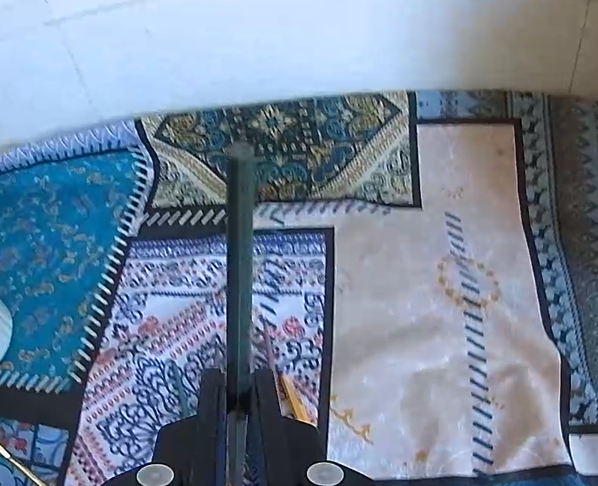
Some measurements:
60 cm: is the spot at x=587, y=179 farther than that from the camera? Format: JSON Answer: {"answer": false}
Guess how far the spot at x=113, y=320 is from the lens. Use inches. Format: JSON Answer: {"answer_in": 13.0}
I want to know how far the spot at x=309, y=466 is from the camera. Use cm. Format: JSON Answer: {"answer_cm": 7.9}
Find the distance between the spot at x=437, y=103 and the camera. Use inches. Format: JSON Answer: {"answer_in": 14.5}
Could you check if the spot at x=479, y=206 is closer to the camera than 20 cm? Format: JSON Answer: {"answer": false}
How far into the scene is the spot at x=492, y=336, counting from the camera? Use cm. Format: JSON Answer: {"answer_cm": 29.7}
